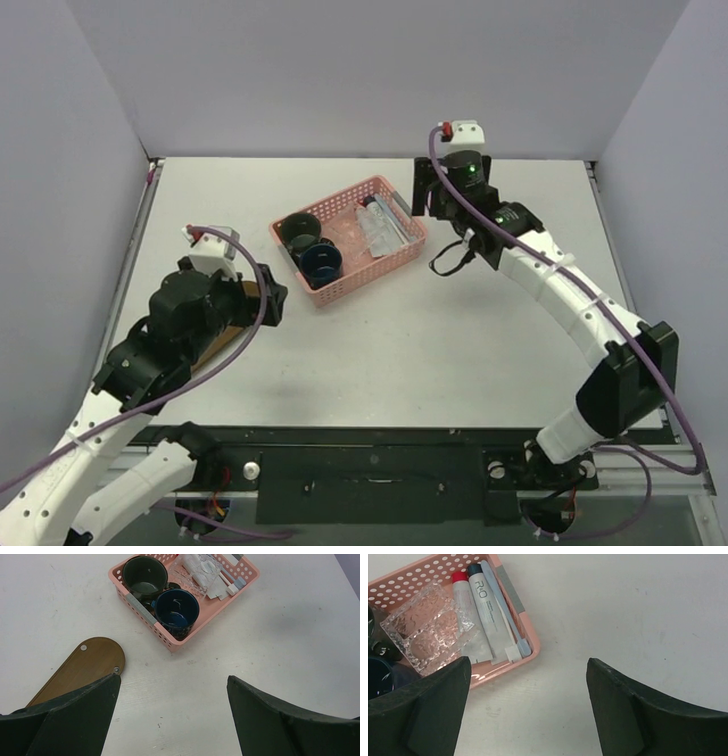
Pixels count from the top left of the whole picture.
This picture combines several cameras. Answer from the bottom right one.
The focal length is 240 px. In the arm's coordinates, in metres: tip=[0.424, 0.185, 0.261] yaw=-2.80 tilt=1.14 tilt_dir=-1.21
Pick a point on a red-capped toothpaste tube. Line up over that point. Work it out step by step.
Red-capped toothpaste tube: pixel (466, 618)
Spot straight below the gripper: (536, 684)
Offset right in the image ≈ -0.098 m
Offset up in the image ≈ 0.087 m
Image right, in the arm's axes = (cos(yaw), sin(yaw)) = (cos(-2.80), sin(-2.80)) = (-0.942, -0.335)
Image up, in the arm's axes = (-sin(yaw), cos(yaw)) = (0.335, -0.942)
Move = offset right × image right + offset up × image up = -0.098 × (-0.942, -0.335) + 0.087 × (0.335, -0.942) = (0.121, -0.049) m
Target = tip + move = (0.424, 0.185) + (0.121, -0.049) = (0.545, 0.136) m
Length of the move = √(0.121² + (-0.049)²) = 0.131 m
Lined up before the move (within 0.02 m)? 0.131 ≥ 0.02, so no
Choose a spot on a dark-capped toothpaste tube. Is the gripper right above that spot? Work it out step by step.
Dark-capped toothpaste tube: pixel (485, 610)
Spot straight below the gripper: (536, 684)
Offset right in the image ≈ -0.084 m
Offset up in the image ≈ 0.118 m
Image right, in the arm's axes = (cos(yaw), sin(yaw)) = (cos(-2.80), sin(-2.80)) = (-0.942, -0.335)
Image up, in the arm's axes = (-sin(yaw), cos(yaw)) = (0.335, -0.942)
Move = offset right × image right + offset up × image up = -0.084 × (-0.942, -0.335) + 0.118 × (0.335, -0.942) = (0.119, -0.083) m
Target = tip + move = (0.424, 0.185) + (0.119, -0.083) = (0.543, 0.102) m
Length of the move = √(0.119² + (-0.083)²) = 0.145 m
Lined up (within 0.02 m)? 0.145 ≥ 0.02, so no
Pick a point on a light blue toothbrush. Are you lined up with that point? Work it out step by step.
Light blue toothbrush: pixel (502, 604)
Spot straight below the gripper: (536, 684)
Offset right in the image ≈ -0.055 m
Offset up in the image ≈ 0.126 m
Image right, in the arm's axes = (cos(yaw), sin(yaw)) = (cos(-2.80), sin(-2.80)) = (-0.942, -0.335)
Image up, in the arm's axes = (-sin(yaw), cos(yaw)) = (0.335, -0.942)
Move = offset right × image right + offset up × image up = -0.055 × (-0.942, -0.335) + 0.126 × (0.335, -0.942) = (0.094, -0.100) m
Target = tip + move = (0.424, 0.185) + (0.094, -0.100) = (0.518, 0.085) m
Length of the move = √(0.094² + (-0.100)²) = 0.137 m
Lined up (within 0.02 m)? 0.137 ≥ 0.02, so no
